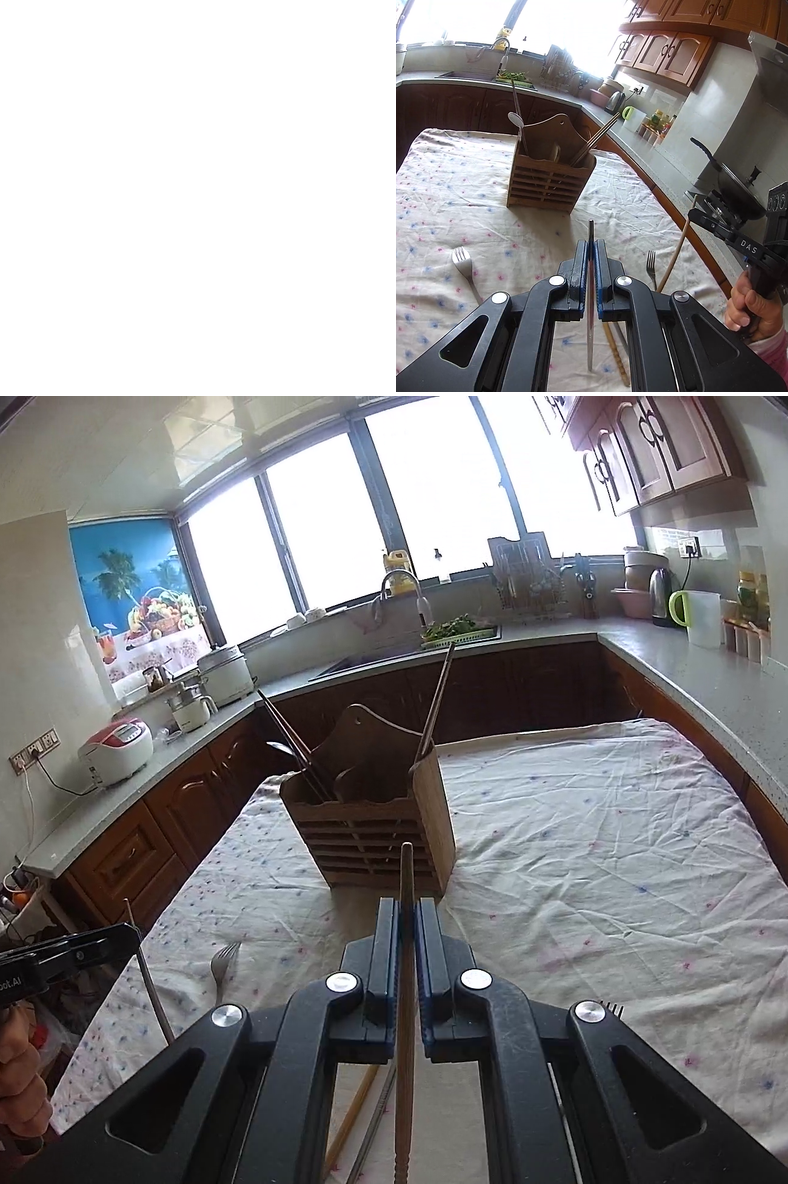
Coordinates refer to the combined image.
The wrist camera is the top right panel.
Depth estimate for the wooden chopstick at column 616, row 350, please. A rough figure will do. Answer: That's 8in.
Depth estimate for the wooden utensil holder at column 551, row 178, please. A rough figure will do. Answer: That's 13in.
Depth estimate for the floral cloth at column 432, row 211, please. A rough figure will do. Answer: That's 9in.
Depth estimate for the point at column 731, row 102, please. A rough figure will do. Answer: That's 26in.
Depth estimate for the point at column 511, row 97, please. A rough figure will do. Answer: That's 42in.
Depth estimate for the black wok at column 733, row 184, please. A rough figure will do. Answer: That's 23in.
